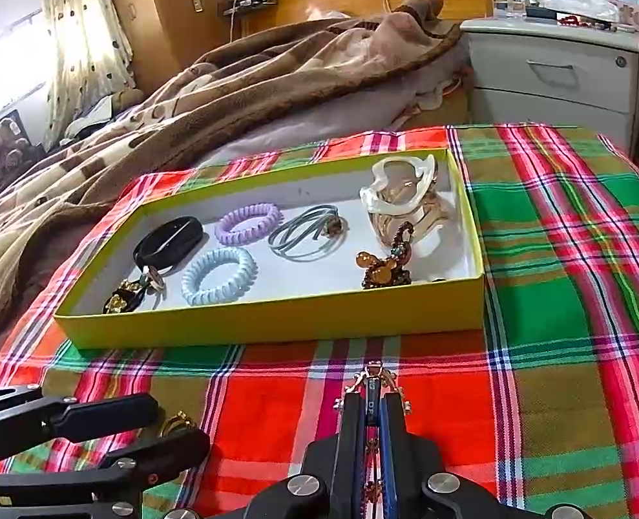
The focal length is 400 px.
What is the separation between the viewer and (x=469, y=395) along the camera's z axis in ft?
0.50

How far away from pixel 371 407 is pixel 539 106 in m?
0.86

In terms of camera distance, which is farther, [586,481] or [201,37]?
[201,37]

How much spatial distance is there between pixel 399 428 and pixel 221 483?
0.10m

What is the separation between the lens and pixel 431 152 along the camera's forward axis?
28.0 centimetres

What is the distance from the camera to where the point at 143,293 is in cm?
27.7

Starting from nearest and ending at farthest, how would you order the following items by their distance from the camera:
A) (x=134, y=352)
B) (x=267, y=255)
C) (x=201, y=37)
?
(x=134, y=352)
(x=267, y=255)
(x=201, y=37)

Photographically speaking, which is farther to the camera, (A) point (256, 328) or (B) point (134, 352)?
(B) point (134, 352)

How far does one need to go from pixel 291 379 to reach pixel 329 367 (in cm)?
1.9

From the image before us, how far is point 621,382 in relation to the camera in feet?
0.44

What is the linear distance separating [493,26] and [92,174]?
95.7 centimetres

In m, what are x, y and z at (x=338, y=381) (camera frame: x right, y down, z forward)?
(0.008, 0.056, 0.178)

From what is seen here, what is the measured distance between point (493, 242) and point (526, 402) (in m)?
0.12

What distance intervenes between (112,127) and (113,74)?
1.50 metres

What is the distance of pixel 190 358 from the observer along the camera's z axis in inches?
8.52

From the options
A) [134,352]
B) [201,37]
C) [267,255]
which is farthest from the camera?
[201,37]

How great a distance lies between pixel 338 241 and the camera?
0.27 metres

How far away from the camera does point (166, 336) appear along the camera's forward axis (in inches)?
8.66

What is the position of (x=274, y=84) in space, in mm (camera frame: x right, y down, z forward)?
(-90, -325, 690)

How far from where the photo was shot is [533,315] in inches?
6.99

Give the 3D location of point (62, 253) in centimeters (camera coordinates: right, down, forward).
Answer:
(-39.0, -2.0, 51.3)

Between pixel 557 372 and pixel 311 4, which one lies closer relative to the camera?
pixel 557 372

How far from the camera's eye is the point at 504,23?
694 millimetres
